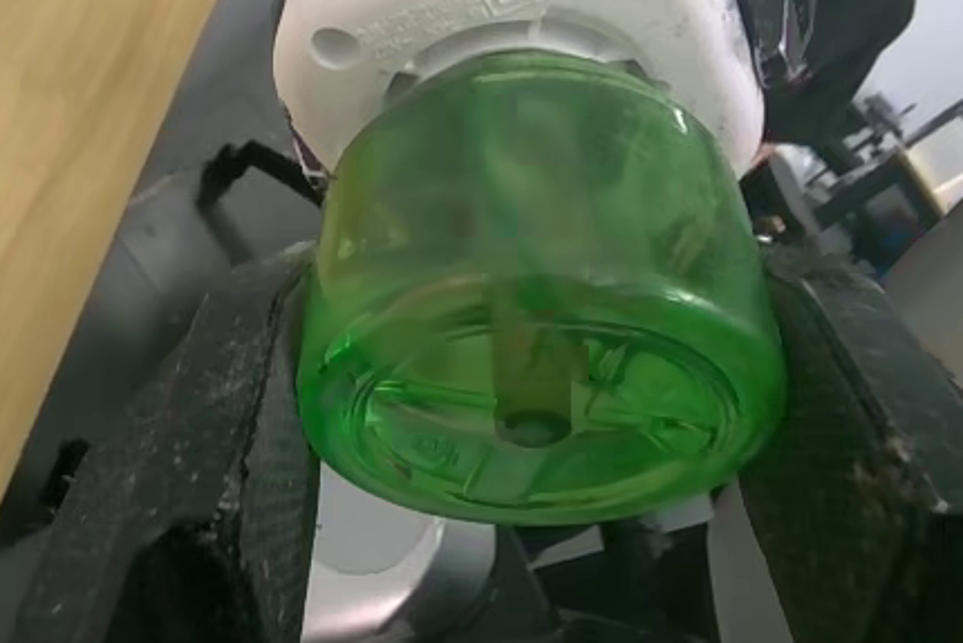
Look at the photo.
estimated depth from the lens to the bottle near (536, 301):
6.7 centimeters
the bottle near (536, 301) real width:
3.9 centimeters
